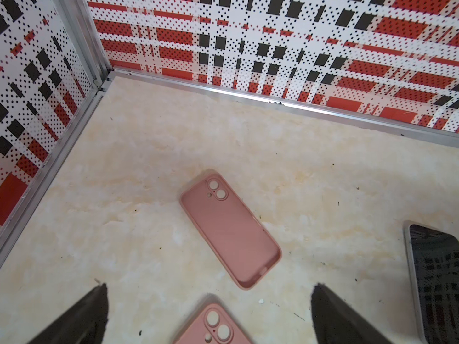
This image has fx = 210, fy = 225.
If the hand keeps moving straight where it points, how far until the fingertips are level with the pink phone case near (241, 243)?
16.1 cm
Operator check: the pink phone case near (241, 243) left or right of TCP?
right
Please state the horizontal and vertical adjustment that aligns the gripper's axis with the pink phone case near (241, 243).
4.7 cm right, 11.8 cm down
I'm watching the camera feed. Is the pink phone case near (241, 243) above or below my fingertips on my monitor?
above
